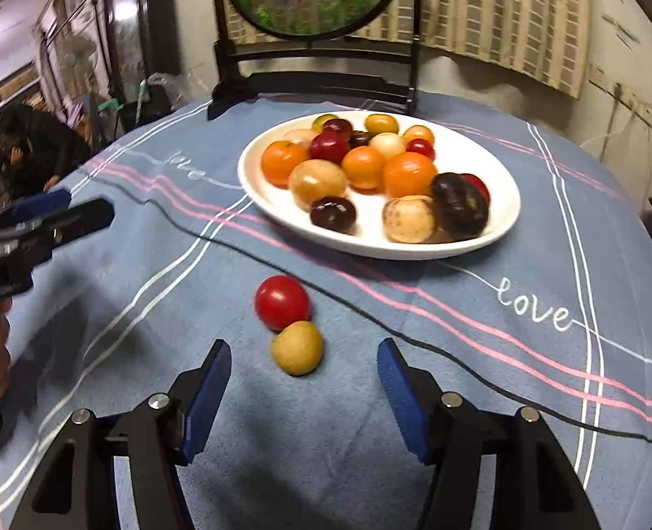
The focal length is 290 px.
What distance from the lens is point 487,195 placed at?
0.608 feet

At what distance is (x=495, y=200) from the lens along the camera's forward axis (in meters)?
0.215

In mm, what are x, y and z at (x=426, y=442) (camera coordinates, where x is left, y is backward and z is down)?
(-28, -63, 47)

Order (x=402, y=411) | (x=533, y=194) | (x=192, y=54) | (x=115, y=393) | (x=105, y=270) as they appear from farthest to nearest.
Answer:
(x=192, y=54) > (x=533, y=194) > (x=105, y=270) > (x=115, y=393) > (x=402, y=411)

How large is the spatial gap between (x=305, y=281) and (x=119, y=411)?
0.145 metres

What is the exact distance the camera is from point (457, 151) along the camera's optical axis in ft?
0.897

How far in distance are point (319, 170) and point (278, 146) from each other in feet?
0.174

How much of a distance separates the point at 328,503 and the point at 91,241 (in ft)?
0.981

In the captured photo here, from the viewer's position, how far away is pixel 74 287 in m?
0.176

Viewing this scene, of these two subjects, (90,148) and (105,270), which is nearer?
(105,270)

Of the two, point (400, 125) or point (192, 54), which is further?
point (192, 54)

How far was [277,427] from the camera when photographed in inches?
4.80

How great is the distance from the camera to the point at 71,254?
0.669ft

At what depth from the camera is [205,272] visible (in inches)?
7.45

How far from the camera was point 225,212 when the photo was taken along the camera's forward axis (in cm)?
22.9

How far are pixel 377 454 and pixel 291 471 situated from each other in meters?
0.041

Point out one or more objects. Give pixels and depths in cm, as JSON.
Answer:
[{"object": "white plate", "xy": [502, 229], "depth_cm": 16.5}, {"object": "small yellow fruit", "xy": [297, 348], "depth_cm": 13.0}, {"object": "red tomato", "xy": [282, 301], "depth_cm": 14.6}]

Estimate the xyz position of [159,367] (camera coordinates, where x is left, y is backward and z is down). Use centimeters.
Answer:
(9.7, -14.0, 6.1)
